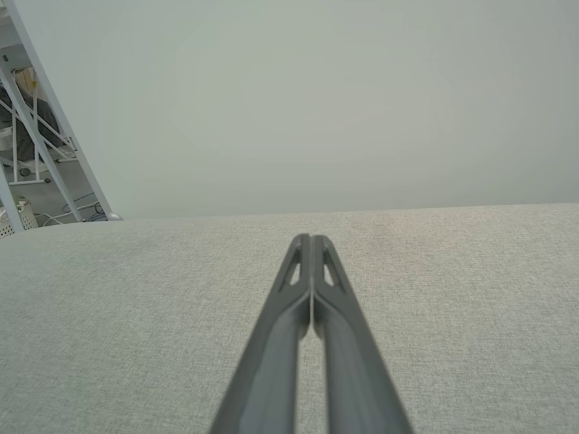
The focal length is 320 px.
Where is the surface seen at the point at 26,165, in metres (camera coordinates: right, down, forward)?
(-1.790, -0.350, 2.176)

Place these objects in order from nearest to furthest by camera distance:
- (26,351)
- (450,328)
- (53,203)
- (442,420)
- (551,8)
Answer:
(442,420)
(450,328)
(26,351)
(551,8)
(53,203)

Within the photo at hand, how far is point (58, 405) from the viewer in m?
0.245

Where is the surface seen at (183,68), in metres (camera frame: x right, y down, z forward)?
(-0.204, -0.288, 0.618)

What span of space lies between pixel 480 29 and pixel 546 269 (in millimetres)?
389

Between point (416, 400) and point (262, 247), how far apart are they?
0.231 m

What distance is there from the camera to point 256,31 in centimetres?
55.2

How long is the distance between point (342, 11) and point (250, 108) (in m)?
0.236

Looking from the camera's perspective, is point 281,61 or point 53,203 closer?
point 281,61

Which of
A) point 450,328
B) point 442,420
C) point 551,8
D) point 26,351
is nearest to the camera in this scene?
point 442,420

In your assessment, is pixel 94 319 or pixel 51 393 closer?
pixel 51 393

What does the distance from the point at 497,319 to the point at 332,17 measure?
0.495 m

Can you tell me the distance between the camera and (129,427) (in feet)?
0.731

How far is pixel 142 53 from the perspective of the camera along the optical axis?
622mm

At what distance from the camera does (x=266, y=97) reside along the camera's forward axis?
0.609 metres

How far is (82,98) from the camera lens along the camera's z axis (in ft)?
2.341

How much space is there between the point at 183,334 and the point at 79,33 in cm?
67.1

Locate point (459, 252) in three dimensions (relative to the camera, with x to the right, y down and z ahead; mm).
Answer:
(177, 38, 326)

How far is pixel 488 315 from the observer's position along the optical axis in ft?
0.826

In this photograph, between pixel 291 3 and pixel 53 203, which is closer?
pixel 291 3

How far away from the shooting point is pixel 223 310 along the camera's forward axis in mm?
303

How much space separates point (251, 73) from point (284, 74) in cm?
6.4

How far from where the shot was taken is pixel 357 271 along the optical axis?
0.322 metres
